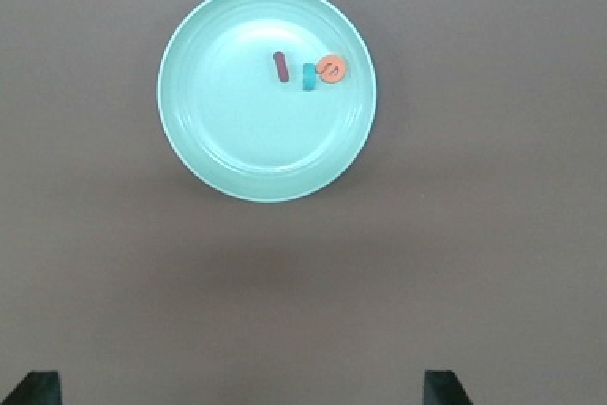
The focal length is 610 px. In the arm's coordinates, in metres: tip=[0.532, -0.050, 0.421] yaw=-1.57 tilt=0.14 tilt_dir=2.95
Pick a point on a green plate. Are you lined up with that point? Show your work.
Green plate: at (263, 138)
Going straight down, the gripper lands at: (283, 120)
Gap right in the picture ≈ -0.019 m
Gap up in the picture ≈ -0.017 m
Picture right, in the arm's axes = (cos(yaw), sin(yaw)) = (cos(-1.57), sin(-1.57)) = (0.001, -1.000)
Picture up, in the arm's axes = (-sin(yaw), cos(yaw)) = (1.000, 0.001)
Move = gap right × picture right + gap up × picture up = -0.019 × (0.001, -1.000) + (-0.017) × (1.000, 0.001) = (-0.017, 0.019) m
Target = tip + move = (0.532, -0.050) + (-0.017, 0.019) = (0.515, -0.031) m
Distance to move = √((-0.017)² + 0.019²) = 0.025 m
Lined up (within 0.02 m)? 0.025 ≥ 0.02, so no
